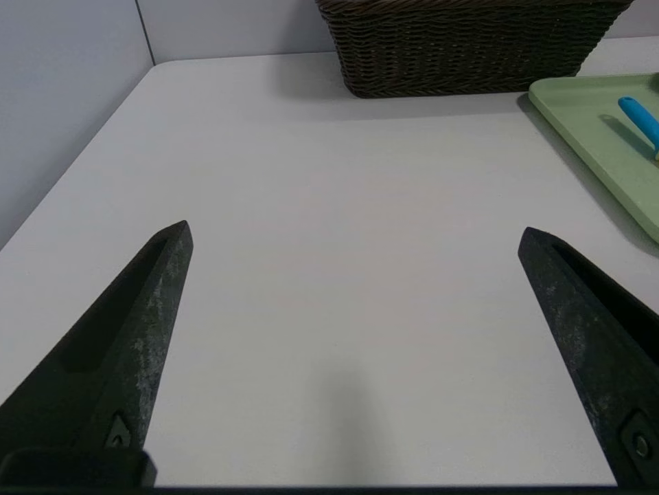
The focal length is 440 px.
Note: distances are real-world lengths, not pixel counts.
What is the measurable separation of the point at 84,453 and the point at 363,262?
0.730ft

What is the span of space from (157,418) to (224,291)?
8.2cm

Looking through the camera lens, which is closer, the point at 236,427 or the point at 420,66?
the point at 236,427

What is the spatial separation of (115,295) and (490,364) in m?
0.18

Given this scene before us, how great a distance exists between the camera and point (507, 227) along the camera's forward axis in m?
0.29

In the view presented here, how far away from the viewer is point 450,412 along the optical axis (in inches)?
7.75

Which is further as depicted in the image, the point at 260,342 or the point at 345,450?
the point at 260,342

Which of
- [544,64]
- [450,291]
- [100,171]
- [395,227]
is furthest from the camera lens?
[544,64]

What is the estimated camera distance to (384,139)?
39.2 centimetres

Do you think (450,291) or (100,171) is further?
(100,171)

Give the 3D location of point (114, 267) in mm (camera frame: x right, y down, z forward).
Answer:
(-138, 13, 280)

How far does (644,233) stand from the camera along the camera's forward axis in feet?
0.93

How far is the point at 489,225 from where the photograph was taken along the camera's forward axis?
0.30 m

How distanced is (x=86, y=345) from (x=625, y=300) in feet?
0.35

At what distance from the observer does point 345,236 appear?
0.29m

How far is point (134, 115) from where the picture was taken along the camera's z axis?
1.516 feet

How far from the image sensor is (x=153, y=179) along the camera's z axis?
0.36m

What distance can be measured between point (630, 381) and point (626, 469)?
0.02m

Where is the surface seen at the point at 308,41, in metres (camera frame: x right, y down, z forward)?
(-0.028, -0.271, 0.582)

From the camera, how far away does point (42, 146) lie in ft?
1.21

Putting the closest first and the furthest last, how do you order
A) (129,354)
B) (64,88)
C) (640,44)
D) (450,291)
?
(129,354) → (450,291) → (64,88) → (640,44)

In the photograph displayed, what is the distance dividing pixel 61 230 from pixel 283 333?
194mm

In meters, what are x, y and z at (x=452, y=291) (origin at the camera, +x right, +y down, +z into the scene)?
(0.069, 0.025, 0.253)
